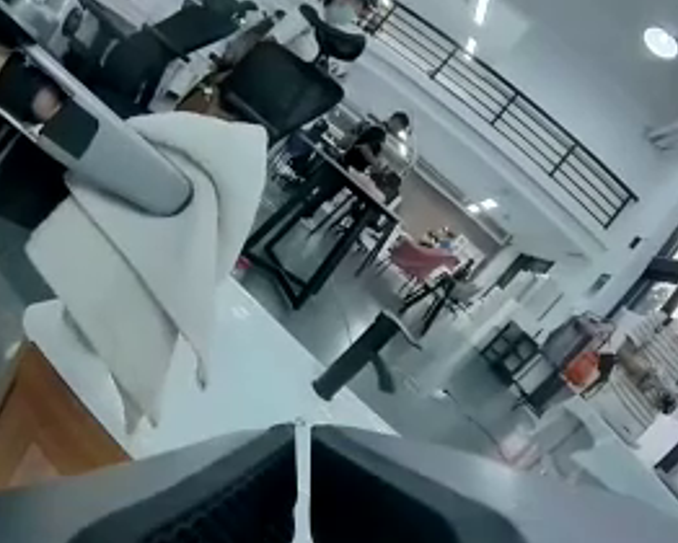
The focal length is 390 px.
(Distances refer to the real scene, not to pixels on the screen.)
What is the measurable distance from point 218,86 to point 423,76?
5.710 metres

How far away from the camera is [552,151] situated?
6.175m

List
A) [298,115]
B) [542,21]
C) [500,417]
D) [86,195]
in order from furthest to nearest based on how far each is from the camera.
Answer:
[542,21] > [500,417] > [298,115] > [86,195]

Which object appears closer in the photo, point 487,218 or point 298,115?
point 298,115

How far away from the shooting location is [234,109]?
1382 millimetres

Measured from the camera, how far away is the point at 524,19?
19.316 ft

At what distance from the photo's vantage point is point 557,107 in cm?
611.6

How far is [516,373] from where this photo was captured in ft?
19.108

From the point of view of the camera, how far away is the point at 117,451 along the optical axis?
35.6 cm

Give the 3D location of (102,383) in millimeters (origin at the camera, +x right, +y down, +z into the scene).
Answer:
(-239, 121, 357)

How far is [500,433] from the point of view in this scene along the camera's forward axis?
3711 millimetres

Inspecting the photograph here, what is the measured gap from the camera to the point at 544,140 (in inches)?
243.35

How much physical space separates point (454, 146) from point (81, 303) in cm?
702.4

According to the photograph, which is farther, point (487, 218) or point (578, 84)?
point (487, 218)

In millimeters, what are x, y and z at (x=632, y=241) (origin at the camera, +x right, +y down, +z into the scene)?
(4484, -353, 5277)

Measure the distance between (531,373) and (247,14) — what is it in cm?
588.3

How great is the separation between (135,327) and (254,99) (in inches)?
61.15
